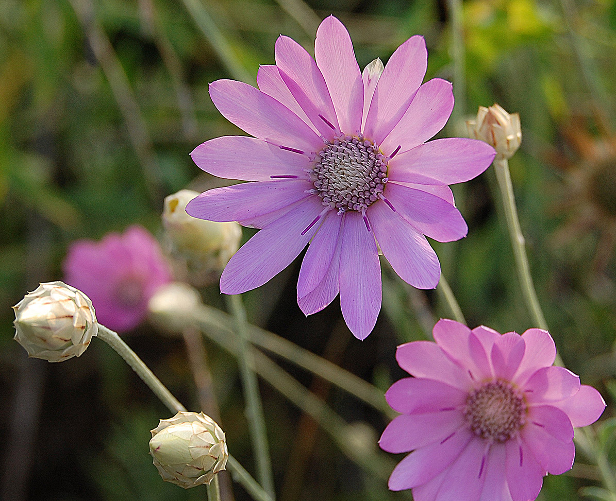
Q1. How wide does the flower disc florets near (349,173) measure?
A1. Approx. 0.011m.

Q2. what is distance between the slender stem near (517,241) and the wilted bud near (197,240)
A2. Approx. 0.051m.

Q3. will need to grip the slender stem near (517,241), how wide is it
A3. Approx. 0.002m.

Q4. Tell me how far into the scene the flower disc florets near (349,173) sits, measured from the camera.
A4. Approx. 0.142m.

